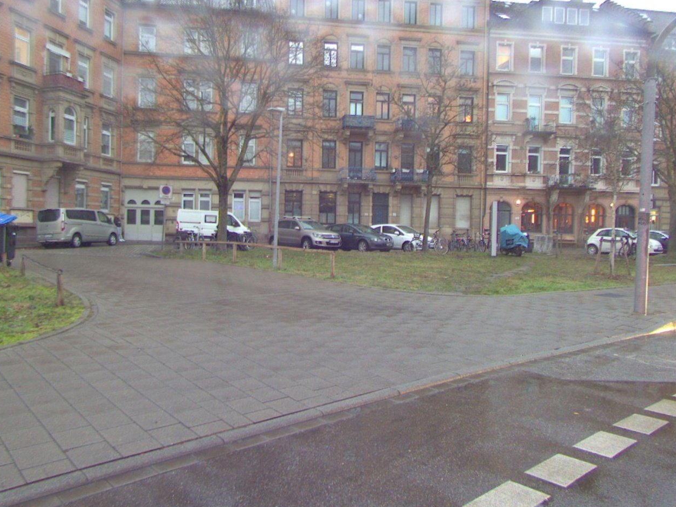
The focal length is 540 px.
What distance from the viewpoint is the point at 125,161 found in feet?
115

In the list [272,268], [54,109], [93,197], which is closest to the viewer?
[272,268]

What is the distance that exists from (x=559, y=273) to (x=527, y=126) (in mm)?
26535

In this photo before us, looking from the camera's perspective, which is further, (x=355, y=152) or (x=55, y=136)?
(x=355, y=152)

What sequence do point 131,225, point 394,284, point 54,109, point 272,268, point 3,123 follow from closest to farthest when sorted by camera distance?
point 394,284 < point 272,268 < point 3,123 < point 54,109 < point 131,225

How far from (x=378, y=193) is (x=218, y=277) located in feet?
91.1

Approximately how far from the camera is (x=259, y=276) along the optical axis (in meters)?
13.5

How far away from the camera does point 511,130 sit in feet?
135

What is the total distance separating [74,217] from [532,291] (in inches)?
864

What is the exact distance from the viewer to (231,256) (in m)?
18.7

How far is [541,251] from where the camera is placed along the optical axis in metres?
28.0

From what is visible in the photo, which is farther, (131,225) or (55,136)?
(131,225)

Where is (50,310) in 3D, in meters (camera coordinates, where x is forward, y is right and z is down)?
(7.78, -4.37, 0.85)

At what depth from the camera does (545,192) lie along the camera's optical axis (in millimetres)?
42422

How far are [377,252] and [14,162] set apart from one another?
63.2 feet

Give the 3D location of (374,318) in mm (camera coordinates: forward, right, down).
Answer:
(8398, 531, 952)

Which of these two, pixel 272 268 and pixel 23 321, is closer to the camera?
pixel 23 321

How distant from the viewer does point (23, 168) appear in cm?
2695

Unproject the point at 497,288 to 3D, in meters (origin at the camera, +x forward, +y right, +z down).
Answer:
(12.69, 3.55, 0.75)

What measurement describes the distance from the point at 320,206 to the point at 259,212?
715cm

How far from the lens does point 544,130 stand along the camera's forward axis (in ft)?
136

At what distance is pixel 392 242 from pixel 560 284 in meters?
12.2

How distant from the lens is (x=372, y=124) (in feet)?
125
